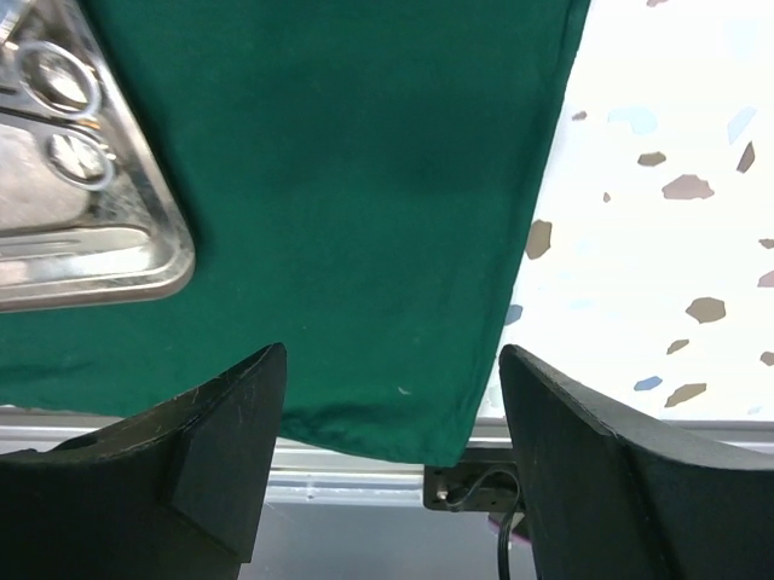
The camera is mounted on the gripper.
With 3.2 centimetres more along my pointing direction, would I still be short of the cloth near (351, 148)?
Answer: yes
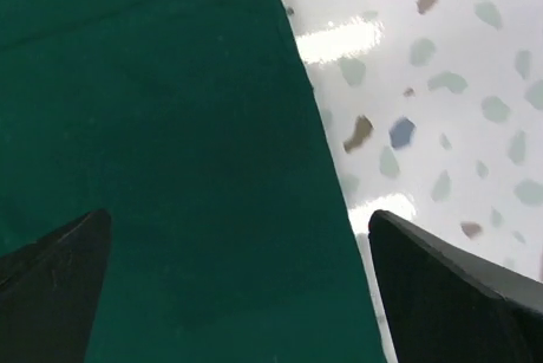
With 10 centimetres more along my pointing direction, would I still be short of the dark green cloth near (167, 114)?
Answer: no
